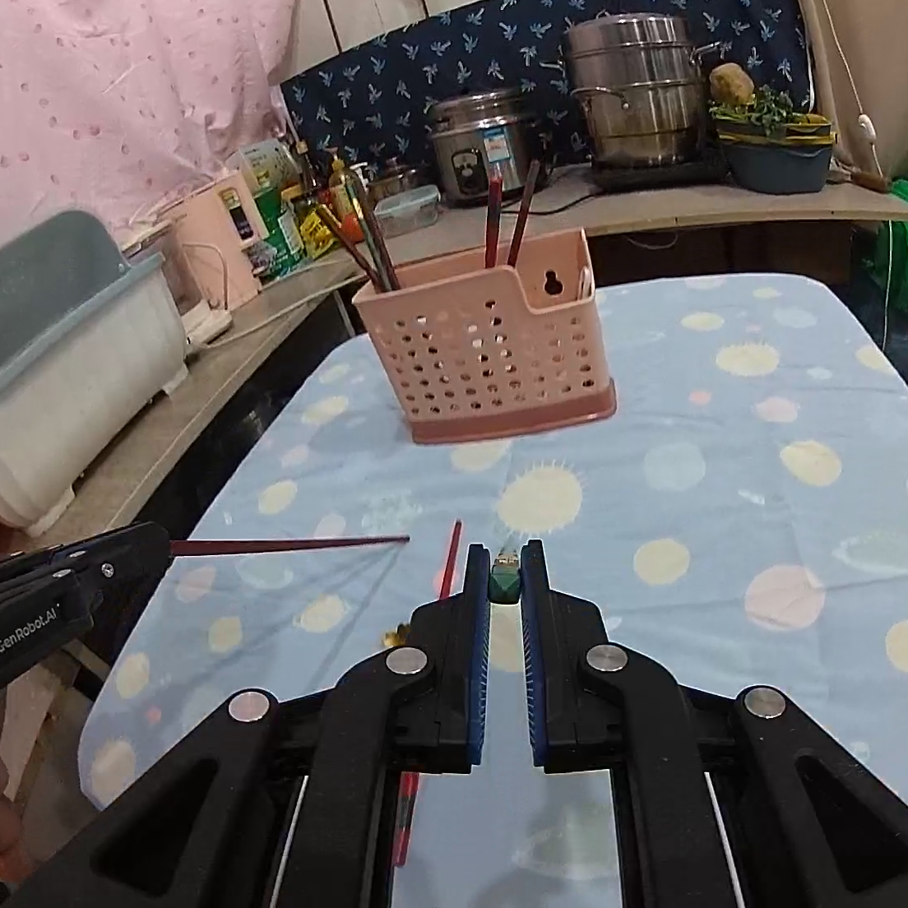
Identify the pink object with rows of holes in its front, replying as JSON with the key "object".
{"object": "utensil basket"}
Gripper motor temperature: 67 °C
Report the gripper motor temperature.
The gripper motor temperature is 67 °C.
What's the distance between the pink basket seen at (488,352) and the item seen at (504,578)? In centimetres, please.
~29.2 cm
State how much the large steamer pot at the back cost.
Can't tell from the photo.
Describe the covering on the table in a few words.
Light blue cloth with colourful dots
